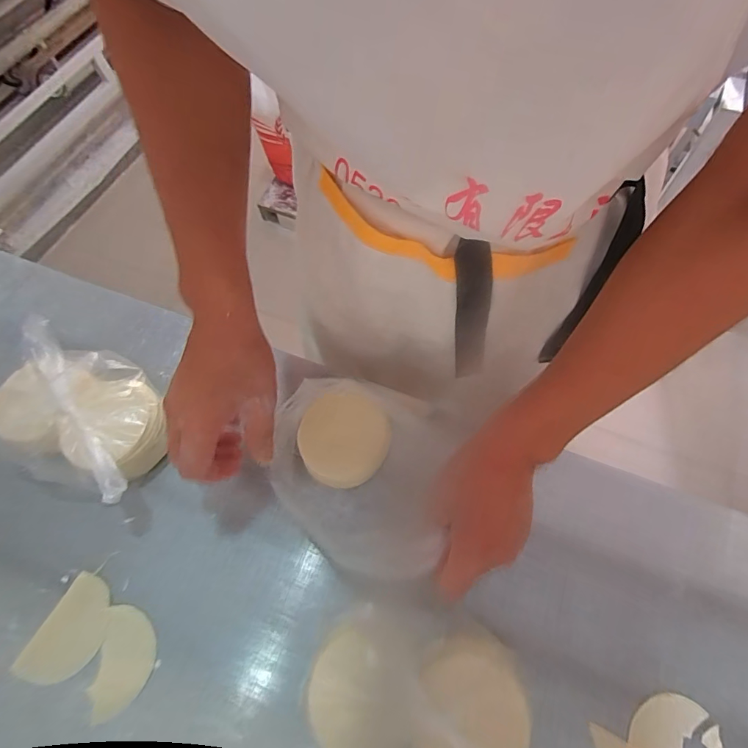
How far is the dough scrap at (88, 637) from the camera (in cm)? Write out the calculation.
Opposite edges: (98, 576), (21, 680)
Real span ~ 11.4 cm
Span in pixels = sqrt((98 - 21)**2 + (680 - 576)**2) = 129 px
Focal length ~ 430 px
Distance from the camera = focal length * real span / span in pixels = 430 * 11.4 / 129 = 38.0 cm
